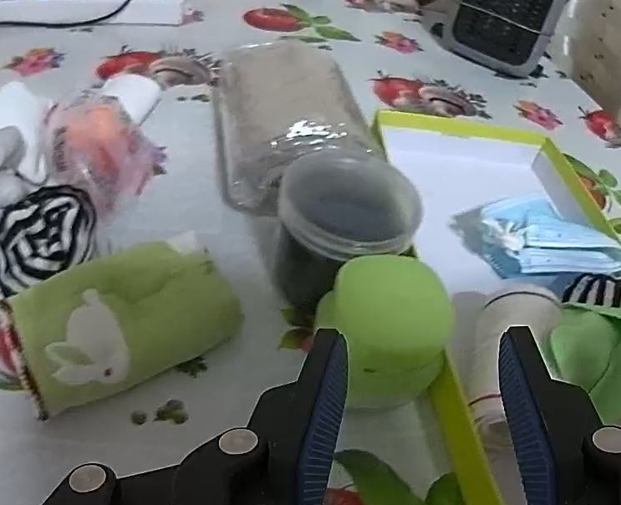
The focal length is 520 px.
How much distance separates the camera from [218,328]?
23.1cm

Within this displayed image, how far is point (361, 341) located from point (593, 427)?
0.118 m

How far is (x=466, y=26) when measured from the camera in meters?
0.508

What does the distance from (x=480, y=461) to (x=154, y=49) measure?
0.414 meters

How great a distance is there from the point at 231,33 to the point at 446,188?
0.905ft

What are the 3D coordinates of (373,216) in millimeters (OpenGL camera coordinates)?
(29, 17, -237)

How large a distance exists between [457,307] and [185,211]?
167 millimetres

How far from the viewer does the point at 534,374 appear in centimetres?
9.2

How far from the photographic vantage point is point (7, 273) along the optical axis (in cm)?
22.5

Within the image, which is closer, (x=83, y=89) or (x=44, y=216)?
(x=44, y=216)

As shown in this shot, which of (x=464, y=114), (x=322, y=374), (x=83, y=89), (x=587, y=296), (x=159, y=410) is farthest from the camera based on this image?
(x=464, y=114)

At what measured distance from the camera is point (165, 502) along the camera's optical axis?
0.248 feet

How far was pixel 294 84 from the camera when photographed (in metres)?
0.294

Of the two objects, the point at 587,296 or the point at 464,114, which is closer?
the point at 587,296

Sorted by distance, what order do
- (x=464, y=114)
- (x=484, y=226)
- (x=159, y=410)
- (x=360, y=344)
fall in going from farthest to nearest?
(x=464, y=114)
(x=484, y=226)
(x=159, y=410)
(x=360, y=344)

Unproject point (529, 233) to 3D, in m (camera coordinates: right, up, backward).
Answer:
(0.123, 0.010, -0.273)

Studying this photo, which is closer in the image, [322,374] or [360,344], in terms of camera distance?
[322,374]

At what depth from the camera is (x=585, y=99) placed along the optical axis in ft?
1.729

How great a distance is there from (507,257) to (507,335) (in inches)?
7.39

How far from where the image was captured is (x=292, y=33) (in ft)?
1.636

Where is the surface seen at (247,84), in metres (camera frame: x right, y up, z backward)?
(-0.041, 0.102, -0.306)

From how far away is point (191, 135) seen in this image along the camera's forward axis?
0.350m

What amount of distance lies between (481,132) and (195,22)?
0.312 m
